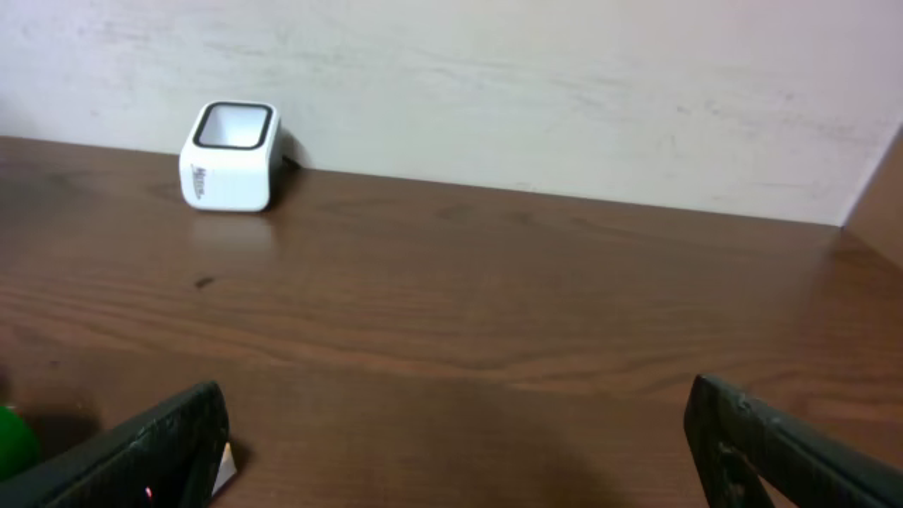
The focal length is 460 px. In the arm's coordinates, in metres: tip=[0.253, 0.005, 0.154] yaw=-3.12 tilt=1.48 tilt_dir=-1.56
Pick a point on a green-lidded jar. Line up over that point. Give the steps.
Green-lidded jar: pixel (26, 445)
Spot straight below the gripper: below the picture
Offset right in the picture: about -0.189 m
Offset up in the picture: about 0.074 m
Picture right, in the arm's axes = (cos(yaw), sin(yaw)) = (cos(-3.12), sin(-3.12)) = (-1.000, -0.022)
Picture up, in the arm's axes = (-sin(yaw), cos(yaw)) = (0.022, -1.000)
Move = offset right * picture right + offset up * picture up = -0.189 * (-1.000, -0.022) + 0.074 * (0.022, -1.000) = (0.191, -0.070) m
Target = tip + move = (0.253, 0.005) + (0.191, -0.070) = (0.444, -0.065) m
Distance to move = sqrt(0.191^2 + (-0.070)^2) = 0.203 m
Already lined up (within 0.02 m)? 0.203 >= 0.02, so no
